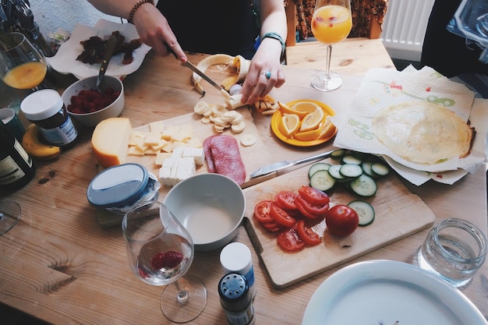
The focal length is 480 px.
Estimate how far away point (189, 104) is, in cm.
109.8
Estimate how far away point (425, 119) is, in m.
0.96
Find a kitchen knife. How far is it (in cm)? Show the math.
Location: (287, 164)
Edges: (251, 174), (333, 150)
Size in the image = sqrt((333 - 251)^2 + (174 - 150)^2) = 85 px
Physical size: about 16.2 cm
Distance = focal length * physical size / size in the image = 480 * 16.2 / 85 = 91.5 cm
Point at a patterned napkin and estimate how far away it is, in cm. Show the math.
Location: (399, 93)
Edges: (352, 101), (483, 146)
Size in the image = sqrt((483 - 352)^2 + (146 - 101)^2) = 139 px
Physical size: about 28.3 cm
Distance = focal length * physical size / size in the image = 480 * 28.3 / 139 = 97.7 cm
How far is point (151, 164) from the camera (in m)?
0.97
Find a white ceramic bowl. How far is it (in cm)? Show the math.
Location: (208, 209)
Edges: (181, 181), (235, 236)
Size in the image = sqrt((235 - 181)^2 + (236 - 181)^2) = 77 px
Physical size: about 13.6 cm
Distance = focal length * physical size / size in the image = 480 * 13.6 / 77 = 84.8 cm
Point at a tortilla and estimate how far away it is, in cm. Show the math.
Location: (422, 132)
Edges: (372, 122), (471, 141)
Size in the image = sqrt((471 - 372)^2 + (141 - 122)^2) = 101 px
Physical size: about 19.5 cm
Distance = focal length * physical size / size in the image = 480 * 19.5 / 101 = 92.7 cm
